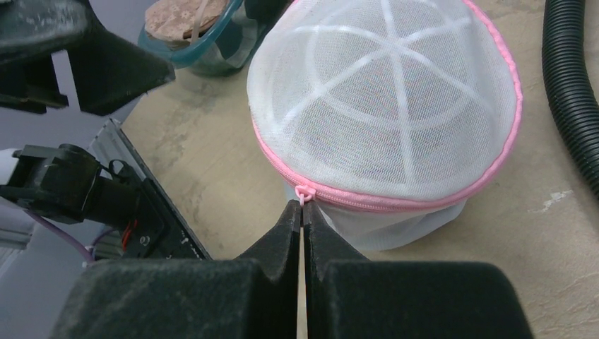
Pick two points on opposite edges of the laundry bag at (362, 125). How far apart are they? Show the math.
Actual size ≈ 13.6 cm
Opposite edges: (253, 125), (519, 125)
Size in the image = 519 - 253 = 266 px
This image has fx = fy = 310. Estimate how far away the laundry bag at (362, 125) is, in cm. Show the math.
Depth = focal length · actual size / size in the image = 310 · 13.6 / 266 = 15.8 cm
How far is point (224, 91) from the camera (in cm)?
47.8
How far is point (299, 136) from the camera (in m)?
0.15
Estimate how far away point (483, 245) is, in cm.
22.4
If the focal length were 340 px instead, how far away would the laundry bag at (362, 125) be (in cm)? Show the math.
Depth = focal length · actual size / size in the image = 340 · 13.6 / 266 = 17.4 cm
